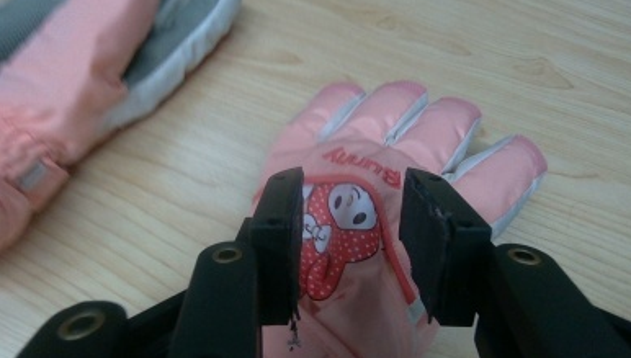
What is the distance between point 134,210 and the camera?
0.17 meters

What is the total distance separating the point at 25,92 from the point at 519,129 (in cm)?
24.6

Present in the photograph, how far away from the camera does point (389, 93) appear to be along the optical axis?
18.1cm

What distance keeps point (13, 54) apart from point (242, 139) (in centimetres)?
10.7

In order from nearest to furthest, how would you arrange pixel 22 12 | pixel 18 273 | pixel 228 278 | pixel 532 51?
pixel 228 278 → pixel 18 273 → pixel 22 12 → pixel 532 51

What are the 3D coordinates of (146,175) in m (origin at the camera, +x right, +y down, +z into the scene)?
(-0.084, -0.002, 0.176)

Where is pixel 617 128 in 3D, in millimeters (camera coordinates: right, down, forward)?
(182, -31, 211)

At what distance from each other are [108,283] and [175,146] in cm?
7.2

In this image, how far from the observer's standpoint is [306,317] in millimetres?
109

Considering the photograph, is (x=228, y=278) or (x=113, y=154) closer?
(x=228, y=278)

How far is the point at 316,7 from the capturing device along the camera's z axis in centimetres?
23.9

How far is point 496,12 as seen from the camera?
251 millimetres

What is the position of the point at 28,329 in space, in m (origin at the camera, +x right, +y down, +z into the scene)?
(-0.116, 0.061, 0.143)

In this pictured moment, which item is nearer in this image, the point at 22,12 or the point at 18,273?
the point at 18,273

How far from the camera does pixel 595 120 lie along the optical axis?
0.698ft

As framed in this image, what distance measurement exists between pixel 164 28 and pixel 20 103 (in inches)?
3.04

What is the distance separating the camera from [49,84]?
0.484ft

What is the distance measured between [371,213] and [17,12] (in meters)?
0.20

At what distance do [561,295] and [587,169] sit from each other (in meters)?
0.18

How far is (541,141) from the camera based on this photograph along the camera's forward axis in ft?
0.67

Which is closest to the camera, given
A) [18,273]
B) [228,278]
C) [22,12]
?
[228,278]

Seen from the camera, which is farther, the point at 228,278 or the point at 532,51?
the point at 532,51

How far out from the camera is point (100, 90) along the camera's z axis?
0.511 ft
